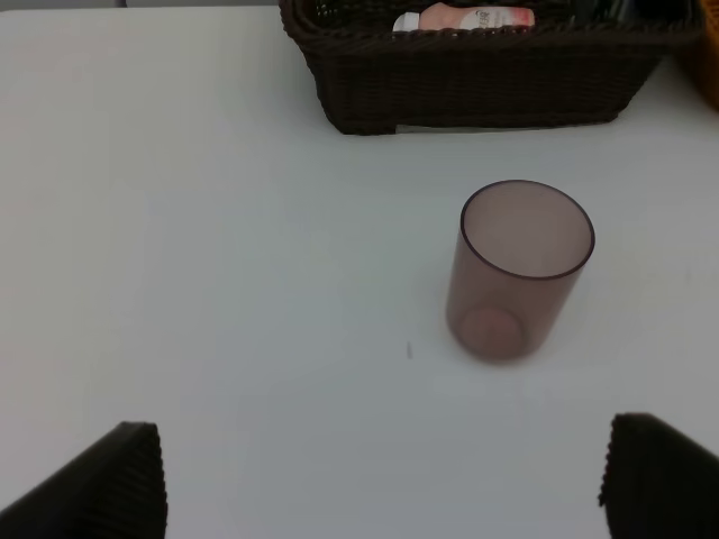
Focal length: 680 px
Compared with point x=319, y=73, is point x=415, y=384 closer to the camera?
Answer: Yes.
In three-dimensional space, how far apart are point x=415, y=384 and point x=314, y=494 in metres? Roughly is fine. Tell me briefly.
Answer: I'd say 0.09 metres.
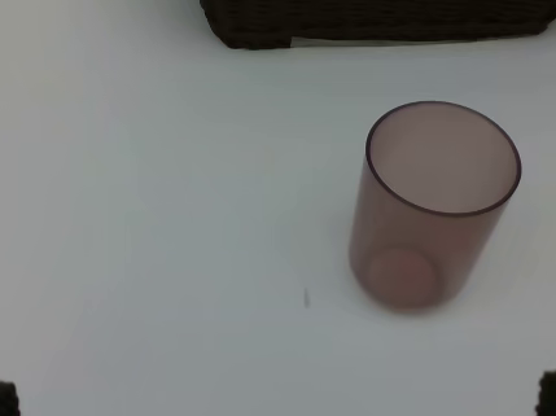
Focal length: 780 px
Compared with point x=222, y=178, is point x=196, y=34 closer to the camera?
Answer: No.
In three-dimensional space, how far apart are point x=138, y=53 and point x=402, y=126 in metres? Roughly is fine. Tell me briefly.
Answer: I'd say 0.22 metres.
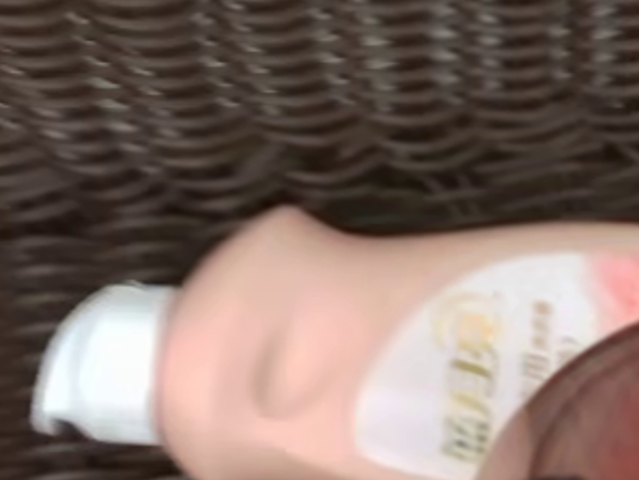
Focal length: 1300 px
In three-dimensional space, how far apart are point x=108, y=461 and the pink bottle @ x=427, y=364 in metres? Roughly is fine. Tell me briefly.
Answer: I'd say 0.07 metres.
